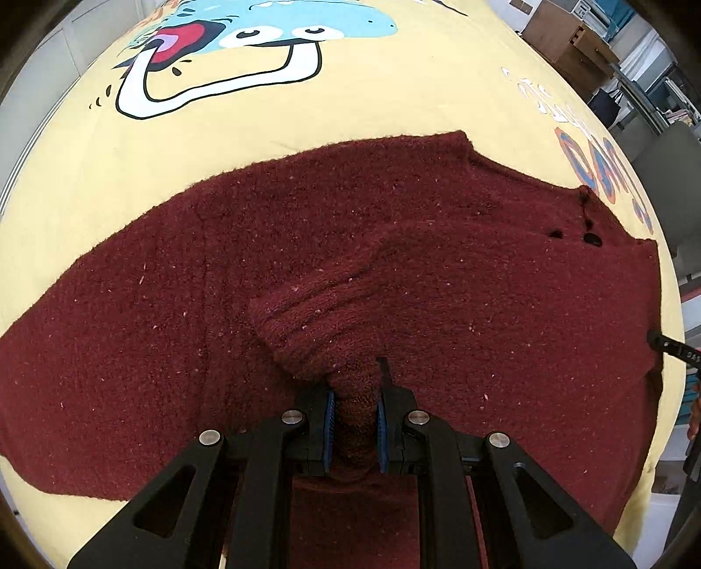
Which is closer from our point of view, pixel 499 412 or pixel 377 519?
pixel 377 519

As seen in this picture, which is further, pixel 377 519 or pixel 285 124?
pixel 285 124

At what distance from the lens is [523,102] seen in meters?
0.262

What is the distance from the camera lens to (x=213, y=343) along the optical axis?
0.116 metres

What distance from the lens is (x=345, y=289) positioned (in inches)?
5.17

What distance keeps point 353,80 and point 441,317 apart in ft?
0.797

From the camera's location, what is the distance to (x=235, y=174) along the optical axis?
0.433ft

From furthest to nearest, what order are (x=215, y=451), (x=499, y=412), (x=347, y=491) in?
(x=499, y=412) → (x=347, y=491) → (x=215, y=451)

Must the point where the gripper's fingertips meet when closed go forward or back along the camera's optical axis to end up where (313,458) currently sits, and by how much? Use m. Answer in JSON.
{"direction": "back", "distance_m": 0.063}

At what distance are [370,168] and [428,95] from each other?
0.160 m

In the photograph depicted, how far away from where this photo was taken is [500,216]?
0.175 meters

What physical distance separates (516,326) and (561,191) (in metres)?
0.185

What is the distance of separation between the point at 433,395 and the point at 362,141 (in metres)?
0.163

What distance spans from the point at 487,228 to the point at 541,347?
94 millimetres

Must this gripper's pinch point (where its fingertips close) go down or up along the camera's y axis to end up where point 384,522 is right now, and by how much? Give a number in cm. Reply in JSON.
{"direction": "down", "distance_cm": 8.9}

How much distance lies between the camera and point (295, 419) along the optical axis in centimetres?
8.0

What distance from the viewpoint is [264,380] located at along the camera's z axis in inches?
4.62

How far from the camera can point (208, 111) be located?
178mm

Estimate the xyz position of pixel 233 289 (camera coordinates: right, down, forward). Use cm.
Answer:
(-6.0, -0.4, 12.4)

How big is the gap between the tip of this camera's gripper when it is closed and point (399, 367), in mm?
23

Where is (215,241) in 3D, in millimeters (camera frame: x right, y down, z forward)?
(-73, -29, 128)

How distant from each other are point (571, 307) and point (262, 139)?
28.3cm

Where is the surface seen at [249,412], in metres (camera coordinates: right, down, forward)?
(-0.048, 0.053, 0.110)

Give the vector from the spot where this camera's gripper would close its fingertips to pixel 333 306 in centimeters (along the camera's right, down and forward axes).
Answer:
(-1.0, -3.0, -0.3)

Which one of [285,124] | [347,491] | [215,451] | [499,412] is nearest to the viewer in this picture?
[215,451]

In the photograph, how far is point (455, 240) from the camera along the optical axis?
15.7cm
